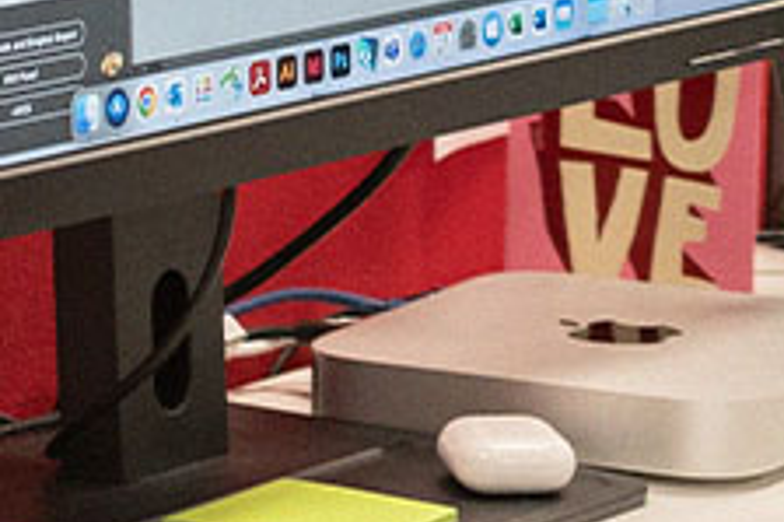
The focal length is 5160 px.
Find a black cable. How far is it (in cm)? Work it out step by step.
Position in the image: (166, 341)
Endpoints: (61, 453), (236, 194)
Size in the image = sqrt((236 - 61)^2 + (453 - 194)^2) = 313 px
Physical size ≈ 12.2 cm
Distance from the camera = focal length * physical size / size in the image = 5160 * 12.2 / 313 = 201.1 cm
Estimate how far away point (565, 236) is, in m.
2.35
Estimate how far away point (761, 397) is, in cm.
207.1
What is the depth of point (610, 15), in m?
2.10
